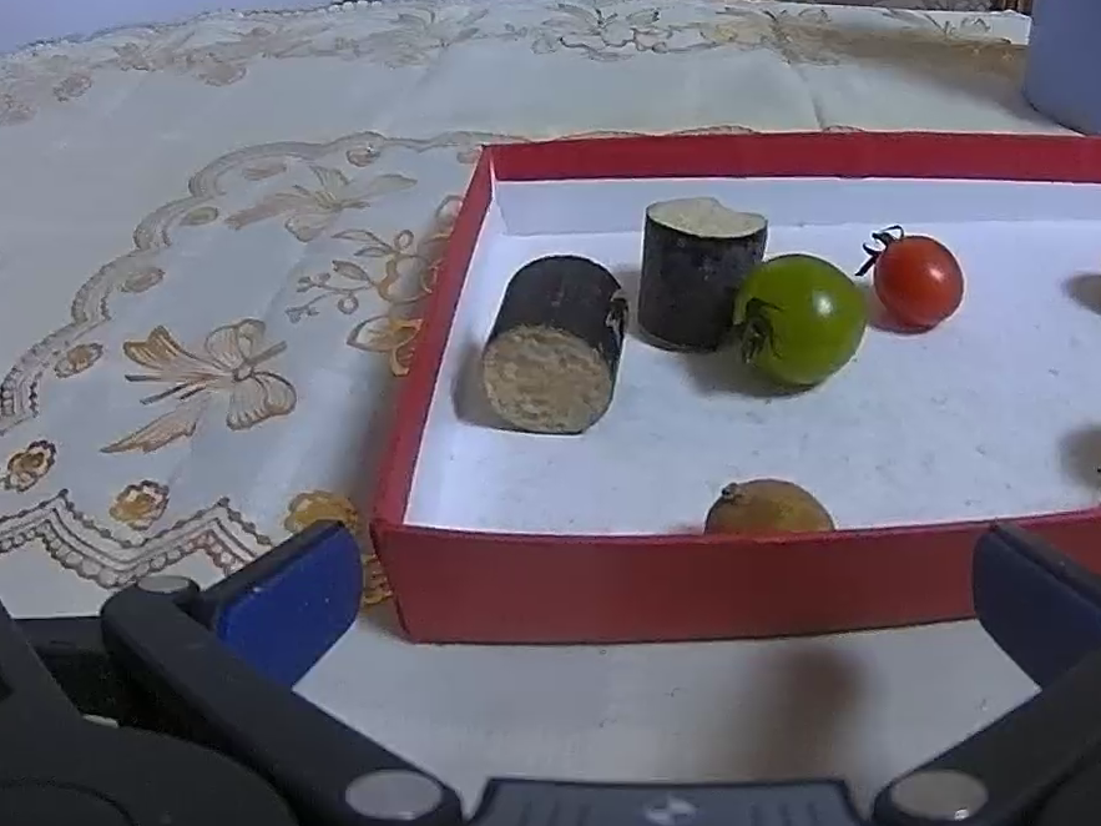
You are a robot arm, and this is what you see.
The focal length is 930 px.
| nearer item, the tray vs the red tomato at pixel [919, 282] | The tray. |
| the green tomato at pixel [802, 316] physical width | 3.5 centimeters. |
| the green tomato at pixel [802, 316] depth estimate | 23.8 centimeters. |
